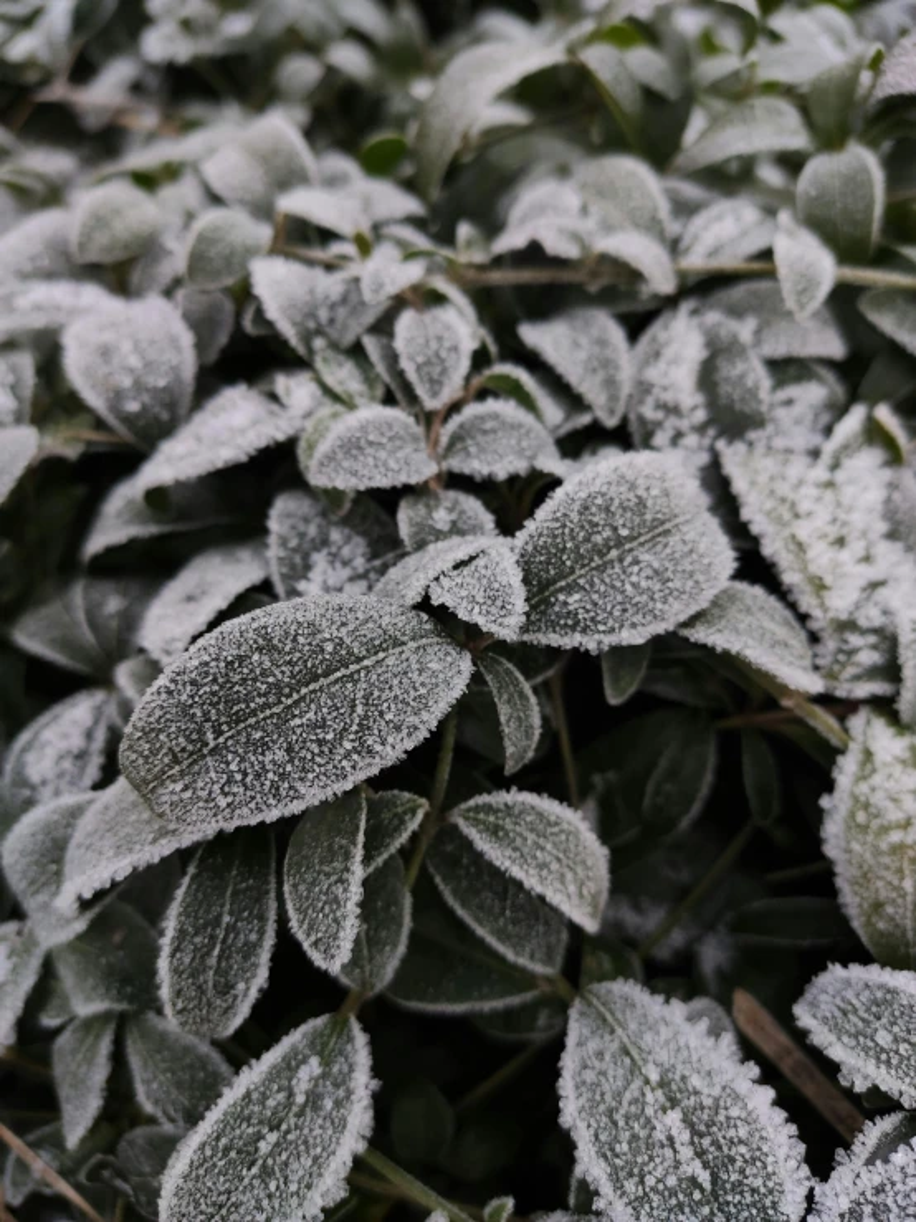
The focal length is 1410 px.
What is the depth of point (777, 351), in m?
0.192
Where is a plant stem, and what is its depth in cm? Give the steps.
Position in the image: (434, 797)
Opposite edges: (410, 890), (457, 710)
Apparent size = √((457 − 410)² + (890 − 710)²) = 186 px
Actual size ≈ 2.2 cm
Depth = focal length × actual size ÷ apparent size = 1410 × 2.2 ÷ 186 = 16.7 cm
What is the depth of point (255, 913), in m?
0.160
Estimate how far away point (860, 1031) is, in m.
0.155
